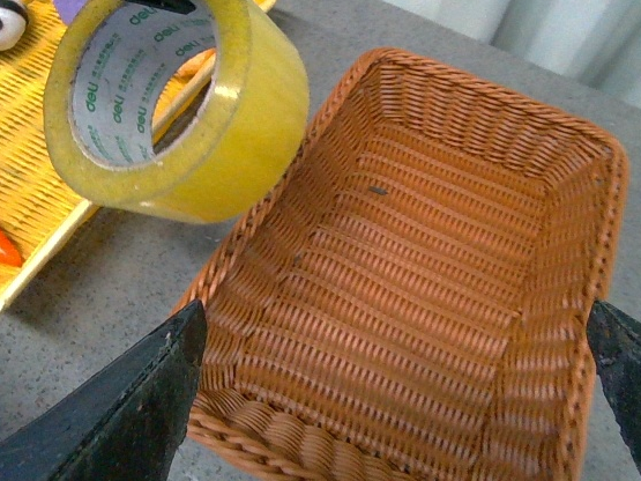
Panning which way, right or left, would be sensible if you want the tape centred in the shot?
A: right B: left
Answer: B: left
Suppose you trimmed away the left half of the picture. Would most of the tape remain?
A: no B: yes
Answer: A: no
